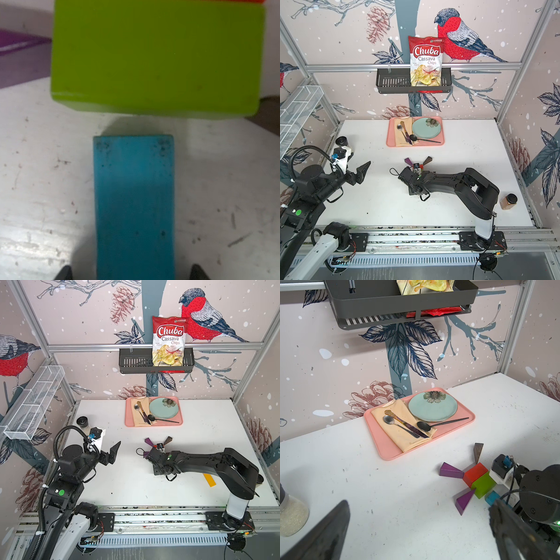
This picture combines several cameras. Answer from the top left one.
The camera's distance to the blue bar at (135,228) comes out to 8.0 cm.
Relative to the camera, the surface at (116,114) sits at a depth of 9.4 cm.
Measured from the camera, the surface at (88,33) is 6.4 cm away.
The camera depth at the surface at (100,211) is 8.0 cm.
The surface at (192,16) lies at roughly 6.5 cm from the camera.
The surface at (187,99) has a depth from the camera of 6.6 cm.
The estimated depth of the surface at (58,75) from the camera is 6.4 cm.
